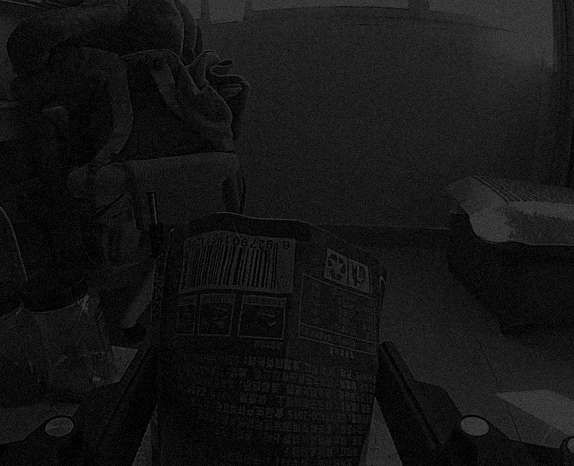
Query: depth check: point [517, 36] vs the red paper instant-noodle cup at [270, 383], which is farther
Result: Point [517, 36]
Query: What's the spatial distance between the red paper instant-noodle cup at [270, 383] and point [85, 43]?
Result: Approx. 50.6 inches
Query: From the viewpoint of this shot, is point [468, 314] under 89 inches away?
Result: Yes
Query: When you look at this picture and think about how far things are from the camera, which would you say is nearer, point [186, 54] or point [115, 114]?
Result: Point [115, 114]
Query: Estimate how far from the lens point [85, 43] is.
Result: Approx. 39.5 inches
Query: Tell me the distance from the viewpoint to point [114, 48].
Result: Approx. 43.8 inches
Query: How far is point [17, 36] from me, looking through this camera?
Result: Approx. 31.9 inches
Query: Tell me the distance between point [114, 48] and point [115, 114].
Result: Approx. 12.3 inches
